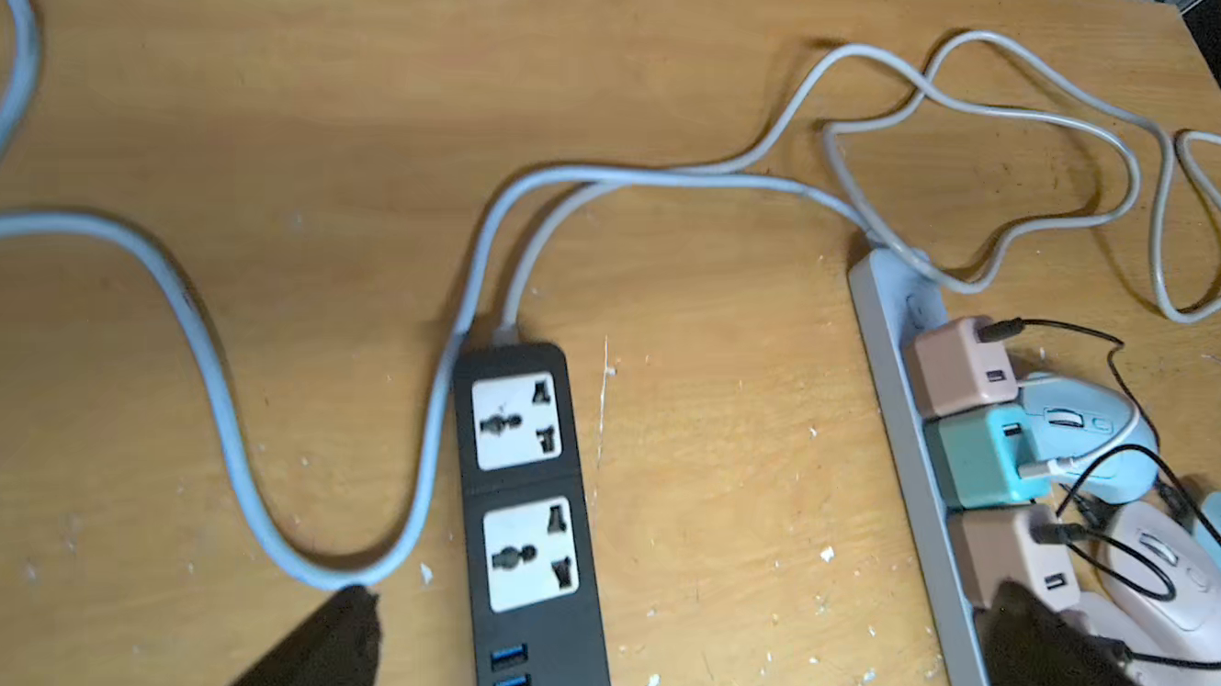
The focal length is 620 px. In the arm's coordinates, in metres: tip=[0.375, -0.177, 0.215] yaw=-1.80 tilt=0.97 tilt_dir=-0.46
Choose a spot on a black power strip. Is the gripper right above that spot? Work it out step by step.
Black power strip: pixel (532, 563)
Spot straight below the gripper: (532, 600)
Gap right in the image ≈ -0.001 m
Gap up in the image ≈ 0.012 m
Image right, in the arm's axes = (cos(yaw), sin(yaw)) = (cos(-1.80), sin(-1.80)) = (-0.227, -0.974)
Image up, in the arm's axes = (-sin(yaw), cos(yaw)) = (0.974, -0.227)
Move = gap right * image right + gap up * image up = -0.001 * (-0.227, -0.974) + 0.012 * (0.974, -0.227) = (0.012, -0.002) m
Target = tip + move = (0.375, -0.177) + (0.012, -0.002) = (0.387, -0.179) m
Distance to move = sqrt(0.012^2 + (-0.002)^2) = 0.012 m
Lined up (within 0.02 m)? 0.012 < 0.02, so yes
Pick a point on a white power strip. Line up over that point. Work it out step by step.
White power strip: pixel (896, 429)
Spot straight below the gripper: (532, 600)
Gap right in the image ≈ 0.191 m
Gap up in the image ≈ 0.076 m
Image right, in the arm's axes = (cos(yaw), sin(yaw)) = (cos(-1.80), sin(-1.80)) = (-0.227, -0.974)
Image up, in the arm's axes = (-sin(yaw), cos(yaw)) = (0.974, -0.227)
Move = gap right * image right + gap up * image up = 0.191 * (-0.227, -0.974) + 0.076 * (0.974, -0.227) = (0.031, -0.203) m
Target = tip + move = (0.375, -0.177) + (0.031, -0.203) = (0.406, -0.380) m
Distance to move = sqrt(0.031^2 + (-0.203)^2) = 0.205 m
Lined up already (within 0.02 m)? 0.205 >= 0.02, so no
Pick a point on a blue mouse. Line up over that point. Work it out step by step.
Blue mouse: pixel (1085, 441)
Spot straight below the gripper: (532, 600)
Gap right in the image ≈ 0.295 m
Gap up in the image ≈ 0.072 m
Image right, in the arm's axes = (cos(yaw), sin(yaw)) = (cos(-1.80), sin(-1.80)) = (-0.227, -0.974)
Image up, in the arm's axes = (-sin(yaw), cos(yaw)) = (0.974, -0.227)
Move = gap right * image right + gap up * image up = 0.295 * (-0.227, -0.974) + 0.072 * (0.974, -0.227) = (0.003, -0.304) m
Target = tip + move = (0.375, -0.177) + (0.003, -0.304) = (0.378, -0.481) m
Distance to move = sqrt(0.003^2 + (-0.304)^2) = 0.304 m
Lined up already (within 0.02 m)? 0.304 >= 0.02, so no
